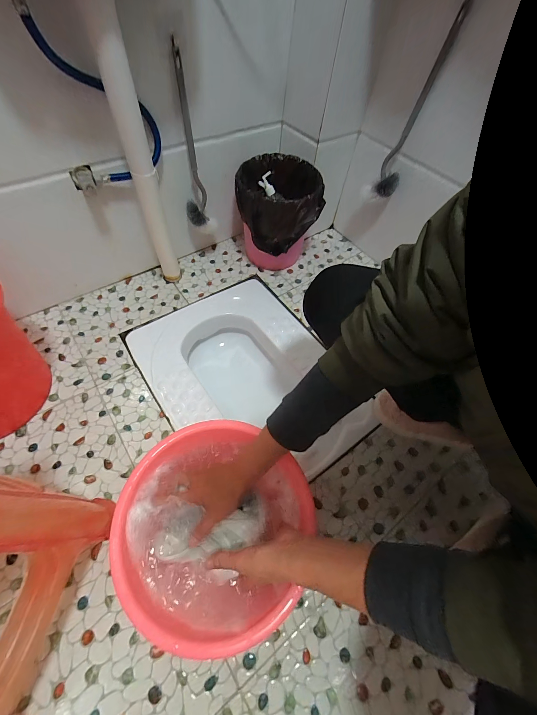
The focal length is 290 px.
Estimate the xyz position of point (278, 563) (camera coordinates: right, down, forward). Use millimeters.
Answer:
(11, 248, 343)

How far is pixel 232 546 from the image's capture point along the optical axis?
0.474 m

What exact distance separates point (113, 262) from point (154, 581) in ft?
2.473

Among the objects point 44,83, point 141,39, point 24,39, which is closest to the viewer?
point 24,39

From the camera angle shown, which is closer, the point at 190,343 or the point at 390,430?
the point at 390,430

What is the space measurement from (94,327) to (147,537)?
1.752 feet

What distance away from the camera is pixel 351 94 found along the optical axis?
0.729 metres

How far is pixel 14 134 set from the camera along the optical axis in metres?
0.508

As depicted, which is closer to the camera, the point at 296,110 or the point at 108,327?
the point at 108,327

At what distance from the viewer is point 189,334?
30.72 inches

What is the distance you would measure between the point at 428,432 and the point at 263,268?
0.658 meters

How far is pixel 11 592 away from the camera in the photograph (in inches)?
17.69

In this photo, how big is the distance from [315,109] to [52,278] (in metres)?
0.920

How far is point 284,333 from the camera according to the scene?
2.624ft

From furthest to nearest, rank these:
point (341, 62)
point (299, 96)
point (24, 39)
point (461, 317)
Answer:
1. point (299, 96)
2. point (341, 62)
3. point (24, 39)
4. point (461, 317)

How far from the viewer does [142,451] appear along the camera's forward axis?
0.588 metres

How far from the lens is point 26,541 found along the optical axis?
0.324 metres

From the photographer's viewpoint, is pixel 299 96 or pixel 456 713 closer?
pixel 456 713

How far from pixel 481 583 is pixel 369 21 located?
974 millimetres

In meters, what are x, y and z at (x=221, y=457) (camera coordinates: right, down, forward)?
(-0.089, 0.188, 0.533)

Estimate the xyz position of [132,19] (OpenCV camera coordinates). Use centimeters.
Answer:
(-22.3, -55.4, 46.7)

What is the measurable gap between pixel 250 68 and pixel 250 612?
1.186 m

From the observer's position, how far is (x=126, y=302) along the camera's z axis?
0.797 metres
